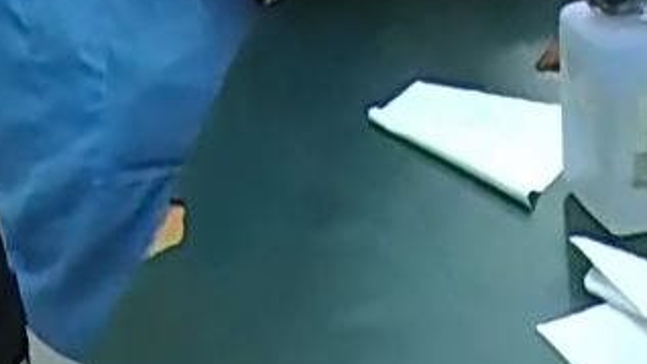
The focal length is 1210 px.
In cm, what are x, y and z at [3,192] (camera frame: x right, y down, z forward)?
(-26.0, 0.8, 98.1)

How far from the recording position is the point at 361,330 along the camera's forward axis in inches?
16.88

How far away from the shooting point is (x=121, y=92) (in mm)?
870

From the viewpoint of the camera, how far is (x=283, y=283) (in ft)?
1.45

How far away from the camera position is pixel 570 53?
1.536 ft

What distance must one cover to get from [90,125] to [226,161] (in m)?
0.45

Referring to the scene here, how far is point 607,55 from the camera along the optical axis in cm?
43.5

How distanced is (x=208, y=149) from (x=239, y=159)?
0.03 m

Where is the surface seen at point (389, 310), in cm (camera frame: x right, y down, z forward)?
(2.4, 4.7, 44.4)

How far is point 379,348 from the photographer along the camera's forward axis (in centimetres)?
42.3

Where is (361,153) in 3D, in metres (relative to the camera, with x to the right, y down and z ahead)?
(0.017, -0.013, 0.544)

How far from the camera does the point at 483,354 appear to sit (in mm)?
420

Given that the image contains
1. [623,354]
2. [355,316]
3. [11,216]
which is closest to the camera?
[623,354]

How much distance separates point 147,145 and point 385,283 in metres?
0.48

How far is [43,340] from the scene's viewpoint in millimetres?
1061

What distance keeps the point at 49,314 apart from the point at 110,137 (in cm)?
21.9

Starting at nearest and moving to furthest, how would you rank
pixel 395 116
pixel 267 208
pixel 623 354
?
1. pixel 623 354
2. pixel 267 208
3. pixel 395 116

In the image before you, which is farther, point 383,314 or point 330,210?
point 330,210

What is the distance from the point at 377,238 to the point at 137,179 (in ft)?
1.54

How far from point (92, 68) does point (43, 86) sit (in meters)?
0.09

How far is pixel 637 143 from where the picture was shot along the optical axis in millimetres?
435

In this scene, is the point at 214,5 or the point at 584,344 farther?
the point at 214,5

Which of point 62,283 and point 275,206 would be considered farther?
point 62,283
